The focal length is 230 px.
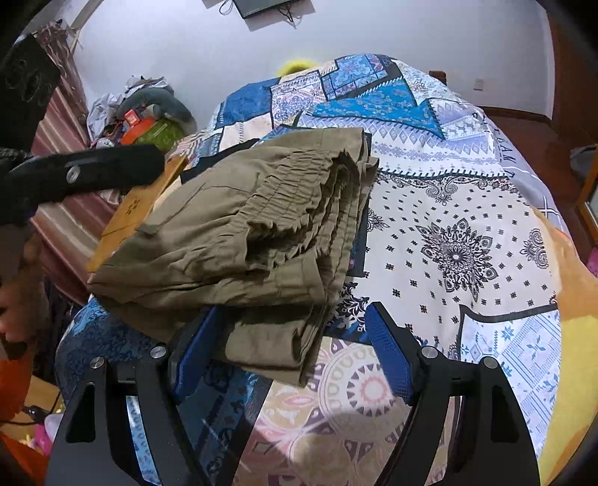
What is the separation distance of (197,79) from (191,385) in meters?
1.805

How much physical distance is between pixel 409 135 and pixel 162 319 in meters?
0.403

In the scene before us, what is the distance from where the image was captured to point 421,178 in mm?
285

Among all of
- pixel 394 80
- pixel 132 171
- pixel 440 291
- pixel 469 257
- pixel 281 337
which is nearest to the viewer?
pixel 132 171

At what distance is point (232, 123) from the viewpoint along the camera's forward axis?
646 mm

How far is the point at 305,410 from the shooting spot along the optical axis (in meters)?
0.089

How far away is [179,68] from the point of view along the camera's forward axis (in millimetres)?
1126

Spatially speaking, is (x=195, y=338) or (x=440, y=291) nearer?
(x=195, y=338)

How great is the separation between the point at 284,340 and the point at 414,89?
571 mm

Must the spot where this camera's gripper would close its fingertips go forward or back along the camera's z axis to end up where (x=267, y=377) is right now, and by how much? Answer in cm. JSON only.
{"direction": "back", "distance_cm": 2.8}

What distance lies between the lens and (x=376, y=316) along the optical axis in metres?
0.099

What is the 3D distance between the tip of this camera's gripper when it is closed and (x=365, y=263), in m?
0.068

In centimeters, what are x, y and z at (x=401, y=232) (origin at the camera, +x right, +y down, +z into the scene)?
(10.3, -1.4, 20.0)

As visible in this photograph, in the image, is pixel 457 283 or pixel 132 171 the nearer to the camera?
pixel 132 171

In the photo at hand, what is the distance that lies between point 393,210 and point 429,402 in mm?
210

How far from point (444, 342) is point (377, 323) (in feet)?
0.283

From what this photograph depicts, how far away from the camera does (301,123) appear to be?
1.145ft

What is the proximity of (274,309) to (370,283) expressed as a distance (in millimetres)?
69

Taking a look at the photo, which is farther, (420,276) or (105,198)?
(105,198)

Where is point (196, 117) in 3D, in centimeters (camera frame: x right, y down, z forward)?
(-74.6, -100.9, 148.0)

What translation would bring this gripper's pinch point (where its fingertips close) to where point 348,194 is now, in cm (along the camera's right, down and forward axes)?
(4.5, -8.0, 5.5)

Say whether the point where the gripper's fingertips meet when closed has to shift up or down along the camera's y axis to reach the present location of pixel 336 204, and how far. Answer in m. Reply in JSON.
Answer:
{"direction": "up", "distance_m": 0.068}

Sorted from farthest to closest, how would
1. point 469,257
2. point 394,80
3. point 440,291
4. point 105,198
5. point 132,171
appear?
point 105,198, point 394,80, point 469,257, point 440,291, point 132,171

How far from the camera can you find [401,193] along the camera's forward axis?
0.885ft

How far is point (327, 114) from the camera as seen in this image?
36.1cm

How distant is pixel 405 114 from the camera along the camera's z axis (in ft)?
1.118

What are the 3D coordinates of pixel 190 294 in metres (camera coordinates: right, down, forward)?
(-0.053, 0.024, 0.110)
